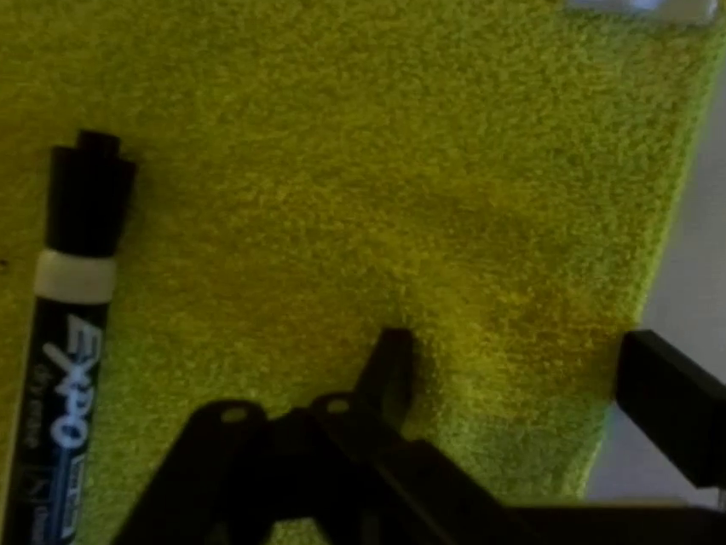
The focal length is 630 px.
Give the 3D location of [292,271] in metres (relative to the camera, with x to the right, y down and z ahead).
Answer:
(-0.018, 0.000, 0.161)

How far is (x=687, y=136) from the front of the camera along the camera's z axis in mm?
151

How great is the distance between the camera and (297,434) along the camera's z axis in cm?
11.6

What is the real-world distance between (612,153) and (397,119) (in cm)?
5.4

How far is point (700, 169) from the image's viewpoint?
156 mm

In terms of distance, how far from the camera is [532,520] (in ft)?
0.281

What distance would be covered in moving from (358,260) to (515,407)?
56mm

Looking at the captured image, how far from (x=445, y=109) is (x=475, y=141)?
1.1 cm

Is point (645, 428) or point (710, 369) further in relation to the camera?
point (710, 369)

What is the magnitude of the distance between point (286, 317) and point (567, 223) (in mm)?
75

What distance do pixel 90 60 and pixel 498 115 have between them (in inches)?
3.95

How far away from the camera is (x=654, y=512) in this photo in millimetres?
92

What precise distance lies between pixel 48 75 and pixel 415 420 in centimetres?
12.6

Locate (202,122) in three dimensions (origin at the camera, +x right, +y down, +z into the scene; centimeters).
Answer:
(-3.9, -3.7, 15.7)

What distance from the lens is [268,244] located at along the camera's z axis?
0.527ft

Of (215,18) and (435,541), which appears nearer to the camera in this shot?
(435,541)

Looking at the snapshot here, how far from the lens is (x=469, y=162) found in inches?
6.05

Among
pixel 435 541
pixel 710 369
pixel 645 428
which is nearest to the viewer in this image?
pixel 435 541

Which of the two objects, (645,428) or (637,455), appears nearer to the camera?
(645,428)

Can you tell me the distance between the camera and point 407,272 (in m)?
0.159

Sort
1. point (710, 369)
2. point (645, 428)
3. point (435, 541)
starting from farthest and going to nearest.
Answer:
point (710, 369) > point (645, 428) > point (435, 541)

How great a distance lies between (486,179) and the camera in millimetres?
154

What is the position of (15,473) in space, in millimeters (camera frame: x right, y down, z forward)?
(-83, 48, 155)
